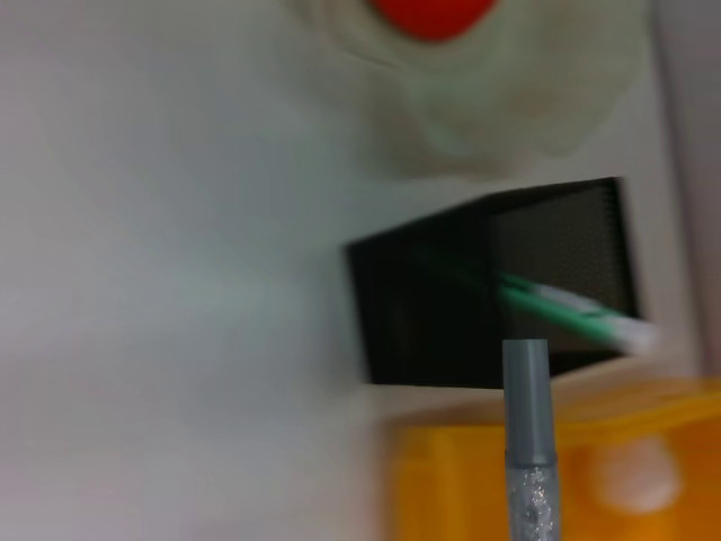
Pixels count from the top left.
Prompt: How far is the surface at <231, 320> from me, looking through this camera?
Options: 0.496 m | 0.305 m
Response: 0.305 m

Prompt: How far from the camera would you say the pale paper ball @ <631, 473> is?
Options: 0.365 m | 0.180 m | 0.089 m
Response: 0.365 m

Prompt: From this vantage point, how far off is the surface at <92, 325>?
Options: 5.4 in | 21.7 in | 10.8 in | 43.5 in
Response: 10.8 in

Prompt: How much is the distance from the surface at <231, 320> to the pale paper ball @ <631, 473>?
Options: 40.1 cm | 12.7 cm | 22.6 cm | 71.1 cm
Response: 22.6 cm

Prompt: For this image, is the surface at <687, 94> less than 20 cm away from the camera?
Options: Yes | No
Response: No

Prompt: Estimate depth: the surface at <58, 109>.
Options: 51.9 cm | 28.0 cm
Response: 28.0 cm

